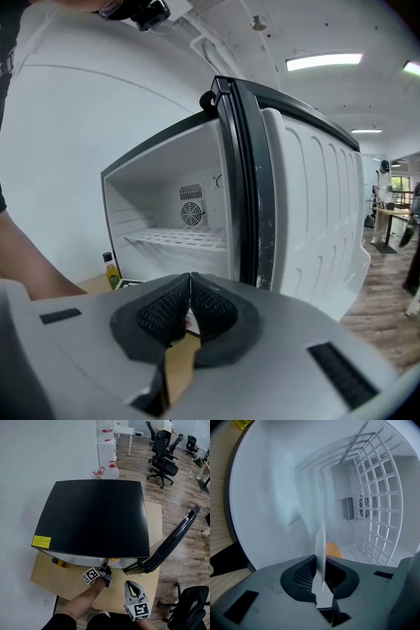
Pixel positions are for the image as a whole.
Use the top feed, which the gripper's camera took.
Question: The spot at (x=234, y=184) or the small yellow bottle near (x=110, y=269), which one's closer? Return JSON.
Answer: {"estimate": "spot at (x=234, y=184)"}

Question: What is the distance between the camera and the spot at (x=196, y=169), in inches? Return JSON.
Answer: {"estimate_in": 13.5}

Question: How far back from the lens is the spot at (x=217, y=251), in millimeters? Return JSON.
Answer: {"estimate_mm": 214}

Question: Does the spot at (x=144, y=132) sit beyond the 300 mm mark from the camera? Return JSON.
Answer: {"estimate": true}

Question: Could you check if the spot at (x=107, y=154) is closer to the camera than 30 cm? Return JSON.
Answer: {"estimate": false}

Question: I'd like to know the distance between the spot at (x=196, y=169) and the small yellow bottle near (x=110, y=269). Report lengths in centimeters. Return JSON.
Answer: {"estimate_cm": 44.9}

